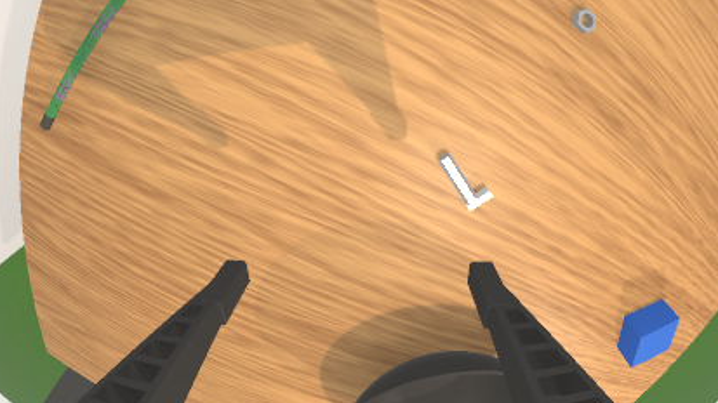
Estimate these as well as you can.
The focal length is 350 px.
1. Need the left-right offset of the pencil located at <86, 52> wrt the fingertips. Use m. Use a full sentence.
Relative to the jaws, the side-to-side position of the pencil located at <86, 52> is 0.177 metres to the left.
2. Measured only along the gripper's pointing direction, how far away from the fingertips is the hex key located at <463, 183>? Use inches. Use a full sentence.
The fingertips would draw even with the hex key located at <463, 183> after a forward move of 3.1 inches.
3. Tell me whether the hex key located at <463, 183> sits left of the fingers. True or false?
False
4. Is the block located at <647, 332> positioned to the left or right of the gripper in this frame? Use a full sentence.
With respect to the fingers, the block located at <647, 332> is located on the right.
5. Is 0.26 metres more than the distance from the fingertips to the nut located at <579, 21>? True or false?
True
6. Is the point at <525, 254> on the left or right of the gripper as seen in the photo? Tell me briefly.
The point at <525, 254> lies to the gripper's right.
